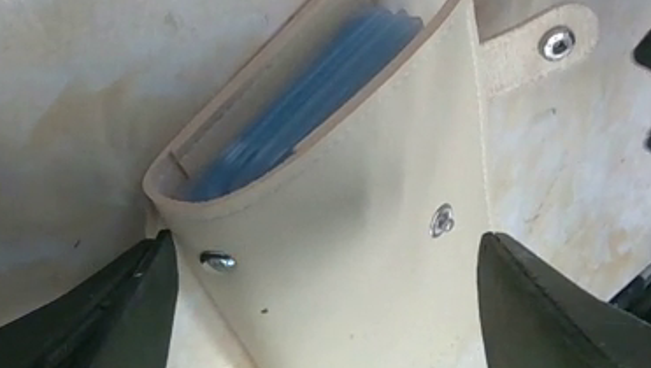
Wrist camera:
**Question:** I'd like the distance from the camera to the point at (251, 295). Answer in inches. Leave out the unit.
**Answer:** 6.0

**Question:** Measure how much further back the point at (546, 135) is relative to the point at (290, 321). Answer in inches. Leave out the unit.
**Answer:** 4.3

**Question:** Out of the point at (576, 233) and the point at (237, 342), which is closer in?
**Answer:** point at (237, 342)

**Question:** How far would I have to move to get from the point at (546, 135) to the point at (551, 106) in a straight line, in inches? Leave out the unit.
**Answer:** 0.5

